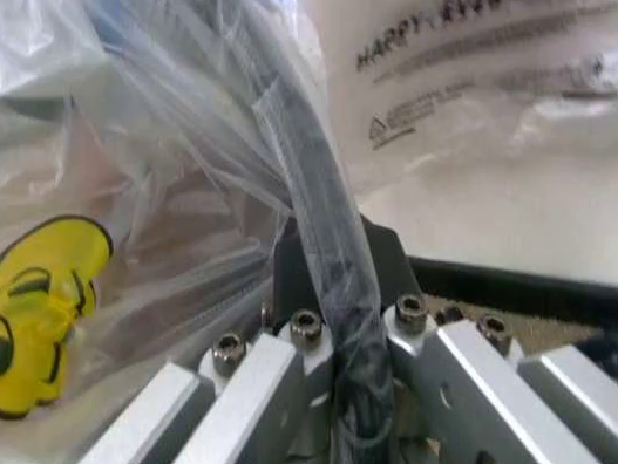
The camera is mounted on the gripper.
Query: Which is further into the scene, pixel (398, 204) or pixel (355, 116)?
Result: pixel (398, 204)
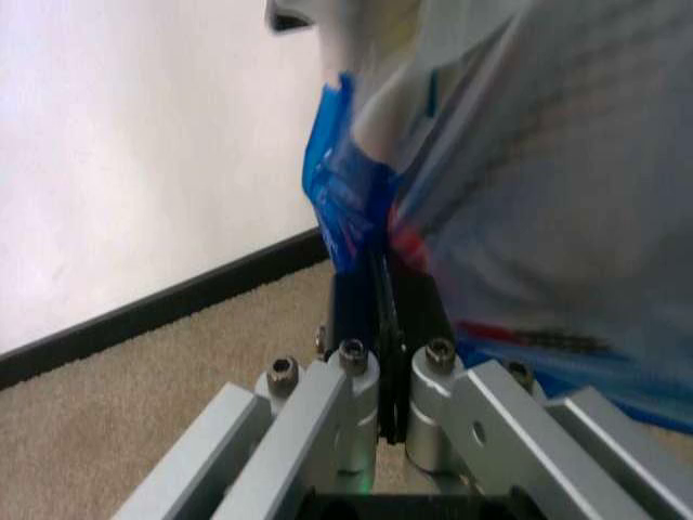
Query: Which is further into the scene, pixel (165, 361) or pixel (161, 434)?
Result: pixel (165, 361)
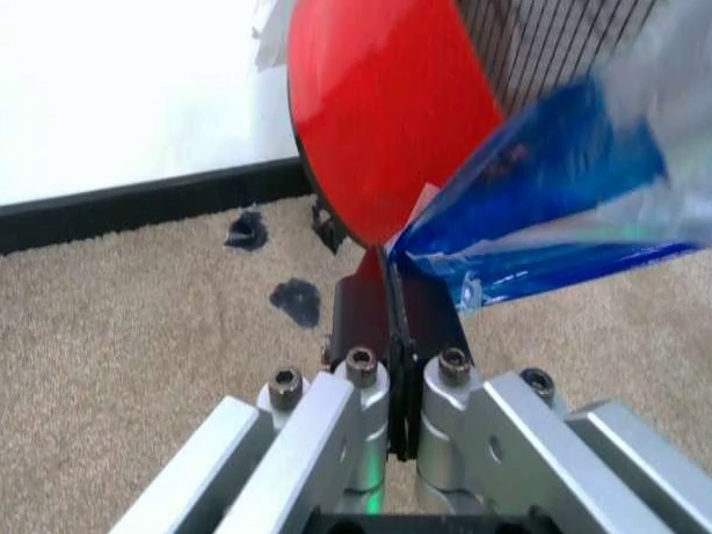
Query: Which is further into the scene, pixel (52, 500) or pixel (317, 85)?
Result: pixel (52, 500)
